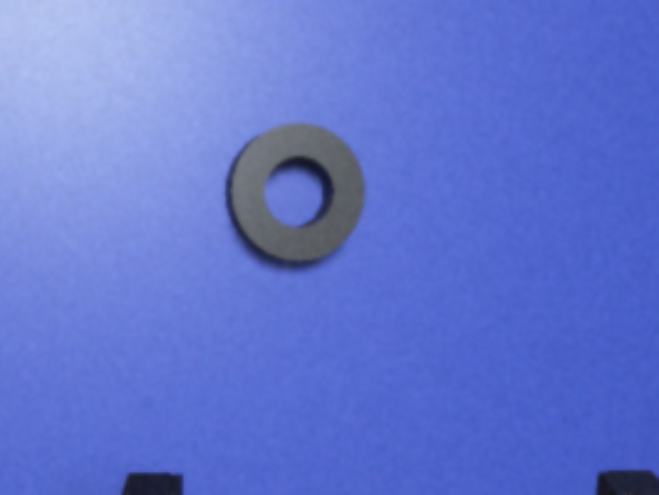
1. At what distance from the camera does the spot at 162,310 appear?
A: 92 cm
B: 19 cm
C: 42 cm
C
2. Distance between the spot at 60,345 and the spot at 377,82 please
A: 5 cm
B: 10 cm
C: 19 cm
C
3. Give the 3D distance separating the spot at 489,209 and the spot at 365,456.
A: 1 cm
B: 6 cm
C: 3 cm
D: 14 cm
D
